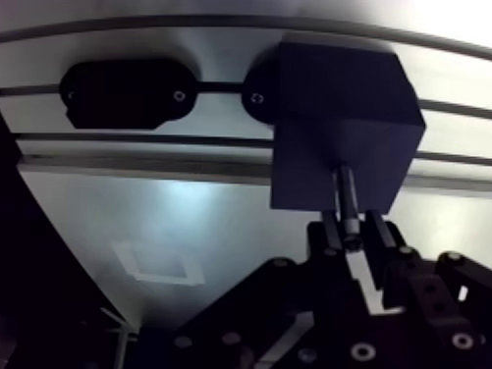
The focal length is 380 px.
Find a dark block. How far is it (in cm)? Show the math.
Location: (349, 123)
Endpoints: (275, 125), (422, 134)
Size in the image = √((422 - 275)² + (134 - 125)²) = 147 px
True size ≈ 7.3 cm
Depth = focal length × true size / size in the image = 380 × 7.3 / 147 = 18.9 cm
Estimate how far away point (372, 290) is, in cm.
46.0
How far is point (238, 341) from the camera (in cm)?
9.7
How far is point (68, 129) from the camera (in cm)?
27.0
